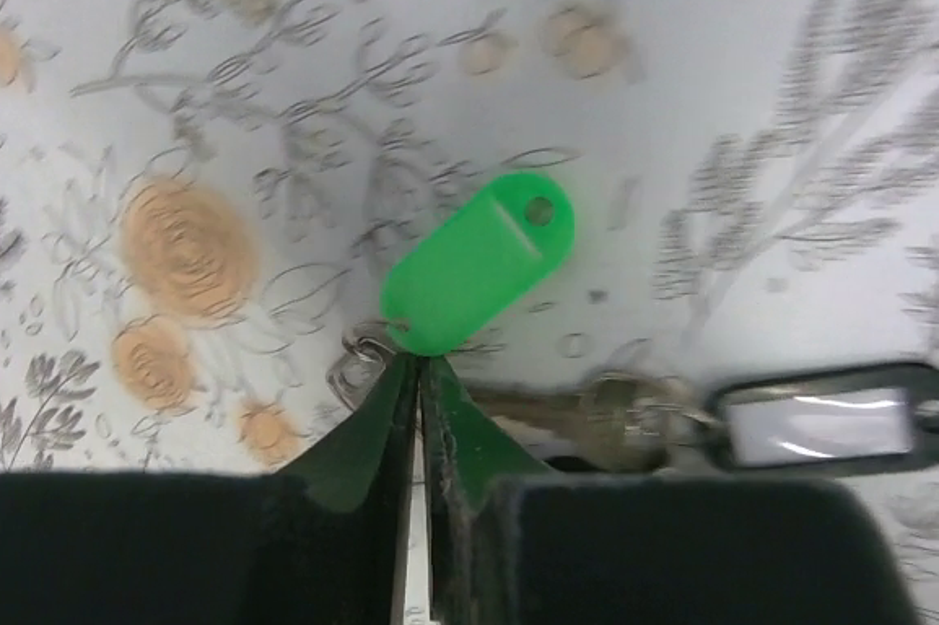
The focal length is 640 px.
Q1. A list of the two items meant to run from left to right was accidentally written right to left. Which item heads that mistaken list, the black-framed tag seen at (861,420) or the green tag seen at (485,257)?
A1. the black-framed tag

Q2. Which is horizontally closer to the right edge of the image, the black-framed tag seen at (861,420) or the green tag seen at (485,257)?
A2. the black-framed tag

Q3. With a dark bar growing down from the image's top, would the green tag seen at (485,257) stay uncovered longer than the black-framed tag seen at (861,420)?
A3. no

